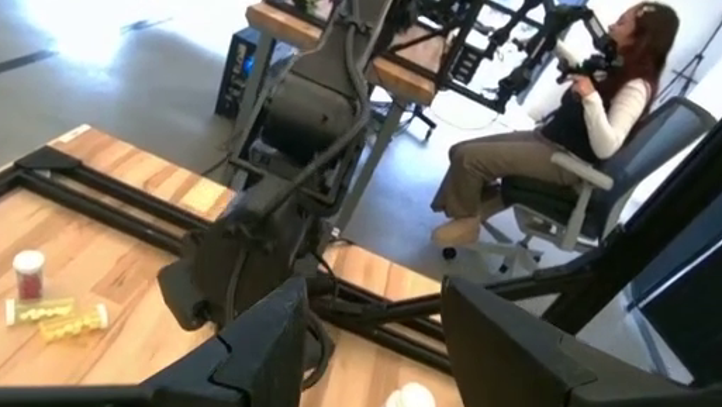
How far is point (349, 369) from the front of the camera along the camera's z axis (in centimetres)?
58.1

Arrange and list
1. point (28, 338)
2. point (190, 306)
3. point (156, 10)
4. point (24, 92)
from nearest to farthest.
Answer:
point (190, 306), point (28, 338), point (24, 92), point (156, 10)

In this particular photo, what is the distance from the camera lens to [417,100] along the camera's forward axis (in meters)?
1.763

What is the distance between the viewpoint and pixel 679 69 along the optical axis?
4086mm

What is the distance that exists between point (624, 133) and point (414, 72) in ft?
2.780

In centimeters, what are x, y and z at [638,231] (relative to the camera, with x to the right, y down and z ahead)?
(28.9, 3.0, 49.1)

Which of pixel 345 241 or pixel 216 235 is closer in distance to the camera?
pixel 216 235

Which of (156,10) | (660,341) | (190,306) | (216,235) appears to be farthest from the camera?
(156,10)

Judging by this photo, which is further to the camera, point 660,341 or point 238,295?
point 660,341

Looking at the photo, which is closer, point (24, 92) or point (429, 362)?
point (429, 362)

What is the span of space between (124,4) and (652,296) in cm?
414.3

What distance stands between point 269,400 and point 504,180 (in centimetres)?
216.0

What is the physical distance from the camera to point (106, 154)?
0.720m

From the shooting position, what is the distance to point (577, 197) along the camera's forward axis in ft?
6.355

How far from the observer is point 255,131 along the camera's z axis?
0.318m

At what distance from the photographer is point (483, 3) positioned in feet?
5.745

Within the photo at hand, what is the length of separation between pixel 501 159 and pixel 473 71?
0.422 meters

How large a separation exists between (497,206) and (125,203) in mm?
1896

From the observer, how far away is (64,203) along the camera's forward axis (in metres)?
0.603

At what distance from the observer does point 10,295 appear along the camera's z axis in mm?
474

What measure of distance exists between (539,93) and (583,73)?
0.196 meters

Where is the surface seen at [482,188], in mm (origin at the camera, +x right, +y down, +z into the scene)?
(572, -72, 2214)

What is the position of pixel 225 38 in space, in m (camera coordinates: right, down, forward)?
(-1.106, -1.342, 3.688)
